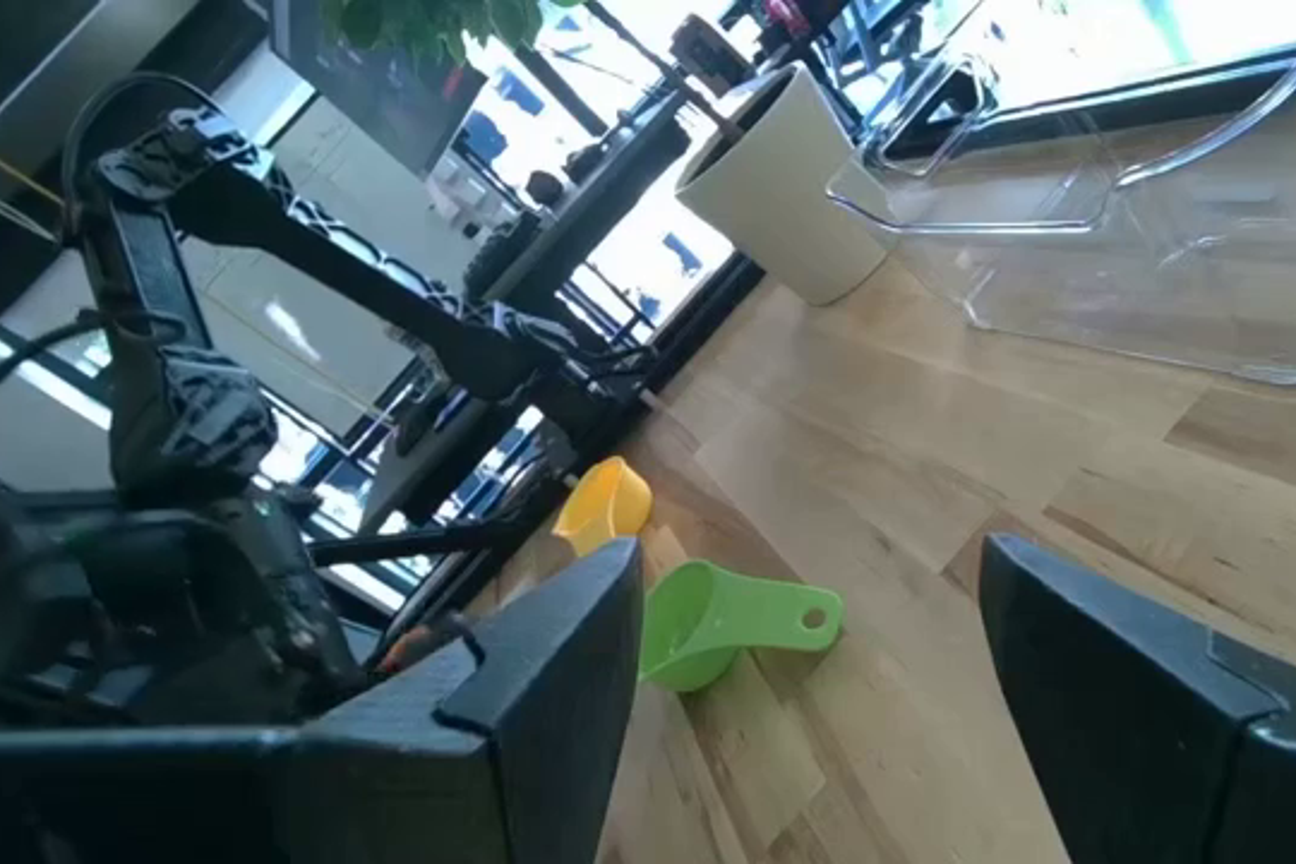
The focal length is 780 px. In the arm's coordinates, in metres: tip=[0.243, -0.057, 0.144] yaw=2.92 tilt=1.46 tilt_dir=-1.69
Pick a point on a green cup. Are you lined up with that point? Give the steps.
Green cup: at (718, 613)
Going straight down, the gripper lands: below the image
Gap right in the image ~ -0.141 m
Gap up in the image ~ 0.192 m
Image right, in the arm's axes = (cos(yaw), sin(yaw)) = (cos(2.92), sin(2.92)) = (-0.976, 0.220)
Image up, in the arm's axes = (-sin(yaw), cos(yaw)) = (-0.220, -0.976)
Move = gap right * image right + gap up * image up = -0.141 * (-0.976, 0.220) + 0.192 * (-0.220, -0.976) = (0.095, -0.218) m
Goal = tip + move = (0.243, -0.057) + (0.095, -0.218) = (0.338, -0.275) m
Length of the move = sqrt(0.095**2 + (-0.218)**2) = 0.238 m
Lined up (within 0.02 m)? 0.238 >= 0.02, so no
